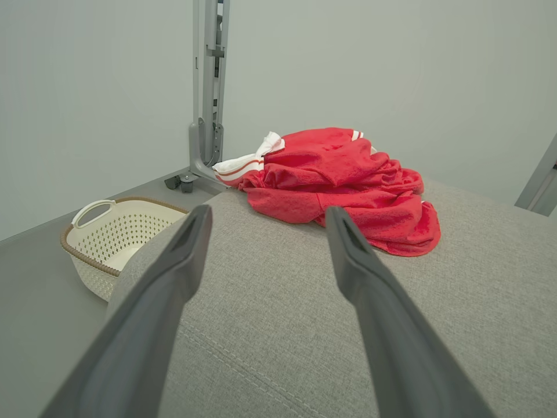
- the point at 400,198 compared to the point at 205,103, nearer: point at 400,198
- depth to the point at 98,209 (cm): 77.4
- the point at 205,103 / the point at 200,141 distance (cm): 14.6
